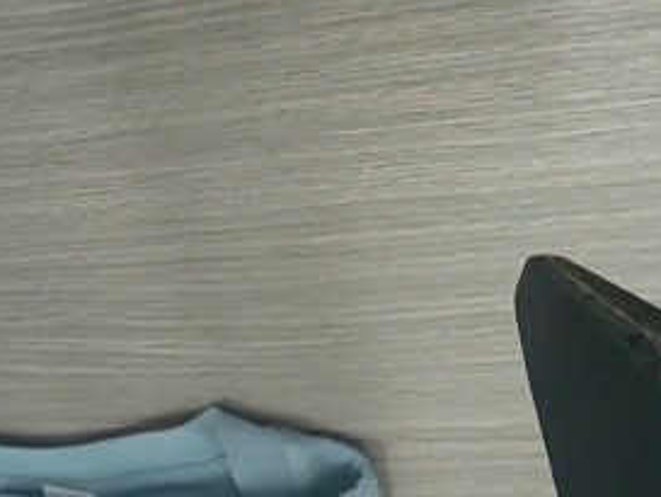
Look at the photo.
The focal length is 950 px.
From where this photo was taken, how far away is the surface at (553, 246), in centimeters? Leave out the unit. 32
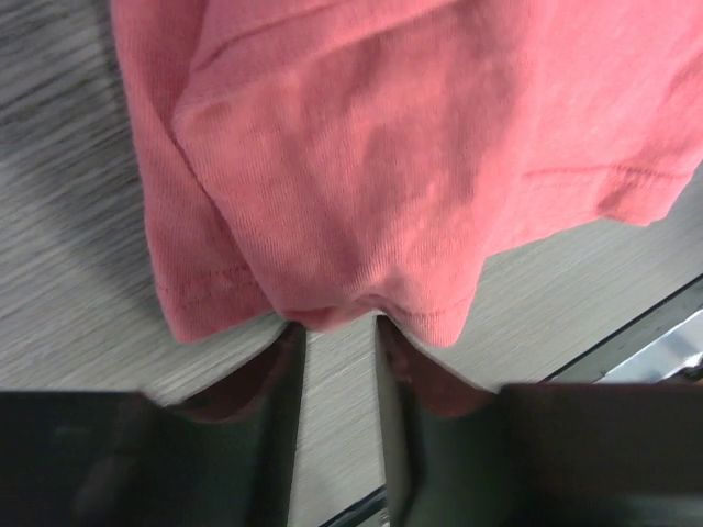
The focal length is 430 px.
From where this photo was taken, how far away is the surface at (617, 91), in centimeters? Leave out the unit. 14
